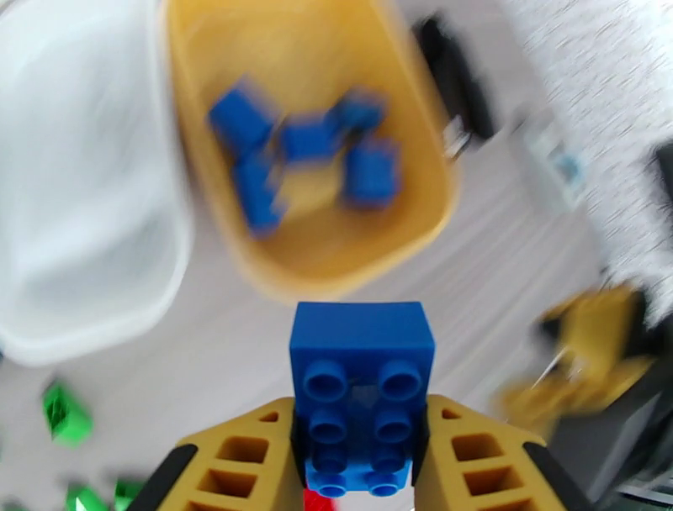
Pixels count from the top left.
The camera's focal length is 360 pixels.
Nearer to camera: the spot at pixel (458,426), or the spot at pixel (512,267)? Answer in a sentence.
=> The spot at pixel (458,426) is nearer.
What distance is the small blue studded plastic brick seen at (361,360) from the camera at? I need it in cm. Round it. Tell me briefly.
=> Roughly 7 cm.
Give me the depth of the spot at pixel (498,423). I need it in cm. Round it. Answer in a sentence.
=> It's 7 cm away.
What's the camera depth reading for the spot at pixel (457,272)? I need it in cm. Round it. Answer in a sentence.
=> Its depth is about 33 cm.
Where along the depth axis is the spot at pixel (585,470), counting from the camera? I need it in cm. Round it. Tell me briefly.
=> Depth: 8 cm.
From the camera, how far is the spot at pixel (229,287)? I need it in cm. Round it. Answer in a sentence.
=> Its depth is about 24 cm.
